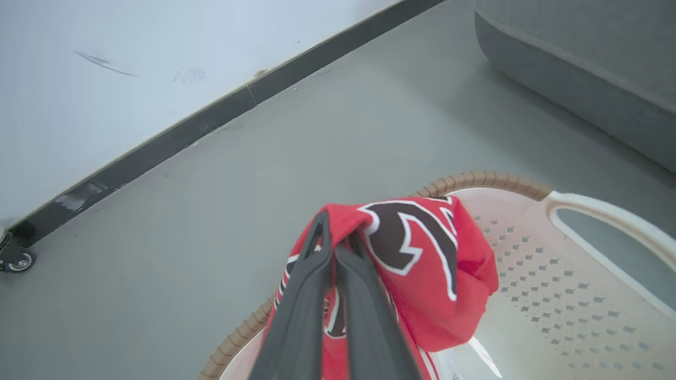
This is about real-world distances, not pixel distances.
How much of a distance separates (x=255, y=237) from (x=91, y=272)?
30.2cm

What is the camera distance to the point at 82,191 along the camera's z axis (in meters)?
0.464

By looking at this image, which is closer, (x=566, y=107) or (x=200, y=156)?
(x=566, y=107)

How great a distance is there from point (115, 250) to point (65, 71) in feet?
0.948

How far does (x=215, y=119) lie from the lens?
0.523m

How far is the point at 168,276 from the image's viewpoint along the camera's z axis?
39.6 cm

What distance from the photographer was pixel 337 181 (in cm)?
43.1

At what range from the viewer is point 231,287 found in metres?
0.373

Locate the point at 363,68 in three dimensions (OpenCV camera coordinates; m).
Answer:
(0.056, -0.288, 0.552)

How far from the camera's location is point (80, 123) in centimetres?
39.6

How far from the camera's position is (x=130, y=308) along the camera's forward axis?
38.1 centimetres

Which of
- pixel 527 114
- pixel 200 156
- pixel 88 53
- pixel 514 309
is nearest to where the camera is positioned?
pixel 514 309

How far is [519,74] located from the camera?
0.382 m

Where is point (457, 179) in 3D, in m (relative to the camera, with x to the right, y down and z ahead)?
(0.098, -0.018, 0.210)

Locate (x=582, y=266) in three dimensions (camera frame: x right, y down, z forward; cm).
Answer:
(18.1, 4.9, 18.1)

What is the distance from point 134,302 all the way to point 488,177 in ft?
1.648

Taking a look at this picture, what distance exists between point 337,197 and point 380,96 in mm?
236

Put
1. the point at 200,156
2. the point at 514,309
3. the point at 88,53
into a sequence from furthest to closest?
1. the point at 200,156
2. the point at 88,53
3. the point at 514,309

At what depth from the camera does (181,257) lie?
407mm

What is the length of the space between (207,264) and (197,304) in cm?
5.9

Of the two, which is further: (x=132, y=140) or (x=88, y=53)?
(x=132, y=140)

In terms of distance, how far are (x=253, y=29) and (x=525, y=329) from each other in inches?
23.58

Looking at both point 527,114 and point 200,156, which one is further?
point 200,156
